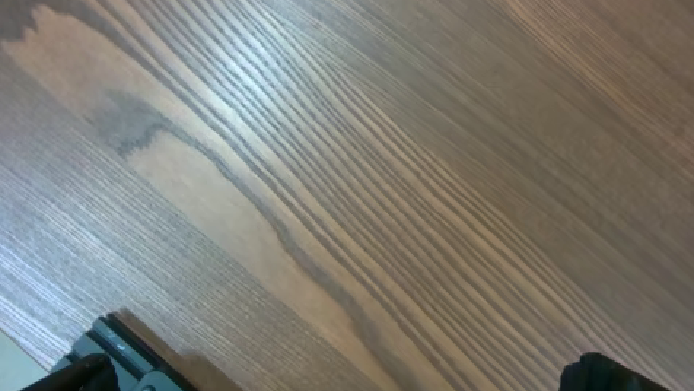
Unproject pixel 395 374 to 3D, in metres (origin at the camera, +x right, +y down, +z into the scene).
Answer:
(0.035, 0.126, 0.329)

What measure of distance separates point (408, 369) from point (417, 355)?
12 millimetres

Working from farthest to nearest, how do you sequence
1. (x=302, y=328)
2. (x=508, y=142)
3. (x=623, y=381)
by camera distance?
(x=508, y=142) → (x=302, y=328) → (x=623, y=381)

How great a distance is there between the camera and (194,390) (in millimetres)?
301

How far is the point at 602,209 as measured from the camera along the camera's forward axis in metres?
0.349

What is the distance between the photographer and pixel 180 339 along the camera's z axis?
1.074 feet

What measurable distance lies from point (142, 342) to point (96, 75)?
0.640 ft

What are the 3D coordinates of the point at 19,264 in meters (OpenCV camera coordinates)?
(-0.230, 0.049, 0.329)

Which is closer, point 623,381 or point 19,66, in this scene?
point 623,381

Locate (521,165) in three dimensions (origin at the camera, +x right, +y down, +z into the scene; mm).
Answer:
(129, -22, 350)

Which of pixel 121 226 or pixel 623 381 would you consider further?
pixel 121 226

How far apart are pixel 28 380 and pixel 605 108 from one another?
462 mm

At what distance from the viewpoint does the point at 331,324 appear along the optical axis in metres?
0.332

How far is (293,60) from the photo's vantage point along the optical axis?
355 mm

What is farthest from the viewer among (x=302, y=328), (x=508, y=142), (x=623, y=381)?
(x=508, y=142)

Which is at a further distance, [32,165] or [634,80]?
[634,80]

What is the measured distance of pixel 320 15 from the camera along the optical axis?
0.360 m

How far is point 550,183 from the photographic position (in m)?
0.350

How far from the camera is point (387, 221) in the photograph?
342 mm

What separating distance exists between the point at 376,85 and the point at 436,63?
48 millimetres

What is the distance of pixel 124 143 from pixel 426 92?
223mm

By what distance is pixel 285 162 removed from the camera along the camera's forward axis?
345mm

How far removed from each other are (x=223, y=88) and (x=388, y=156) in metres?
0.131
